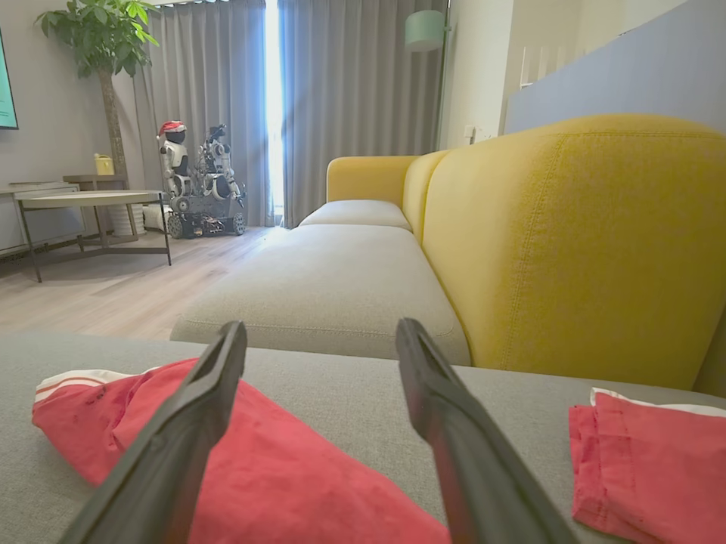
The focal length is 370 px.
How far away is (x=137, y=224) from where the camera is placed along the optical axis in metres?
3.115

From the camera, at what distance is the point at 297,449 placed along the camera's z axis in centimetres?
21.8

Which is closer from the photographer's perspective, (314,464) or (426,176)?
(314,464)

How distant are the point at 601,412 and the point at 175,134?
3.934m

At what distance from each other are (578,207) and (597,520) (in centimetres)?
40.0

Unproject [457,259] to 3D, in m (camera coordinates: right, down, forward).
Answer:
(0.212, -0.026, 0.882)

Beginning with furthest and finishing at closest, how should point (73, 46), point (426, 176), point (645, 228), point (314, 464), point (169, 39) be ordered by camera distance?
point (169, 39) → point (73, 46) → point (426, 176) → point (645, 228) → point (314, 464)

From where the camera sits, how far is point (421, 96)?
3528 mm

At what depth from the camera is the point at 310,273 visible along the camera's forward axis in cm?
86.3

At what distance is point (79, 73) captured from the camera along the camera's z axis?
2.874 m

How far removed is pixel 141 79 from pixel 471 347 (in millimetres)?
4331

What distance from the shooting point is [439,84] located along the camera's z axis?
11.484 ft

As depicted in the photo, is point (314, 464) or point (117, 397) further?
point (117, 397)

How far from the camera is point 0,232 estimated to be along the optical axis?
6.244ft

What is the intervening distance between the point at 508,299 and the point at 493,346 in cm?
8.5

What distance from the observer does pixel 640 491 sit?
0.236m

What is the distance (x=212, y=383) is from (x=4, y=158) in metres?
3.273

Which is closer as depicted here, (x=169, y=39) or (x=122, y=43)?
(x=122, y=43)

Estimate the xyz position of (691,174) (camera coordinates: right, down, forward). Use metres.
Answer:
(0.410, -0.122, 0.514)

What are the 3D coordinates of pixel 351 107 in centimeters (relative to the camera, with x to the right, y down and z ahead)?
(-11.9, -151.3, 357.3)

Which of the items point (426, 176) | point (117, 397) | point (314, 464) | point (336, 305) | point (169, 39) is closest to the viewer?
point (314, 464)

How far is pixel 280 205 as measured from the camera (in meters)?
3.832

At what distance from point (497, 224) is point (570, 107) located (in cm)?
74.5
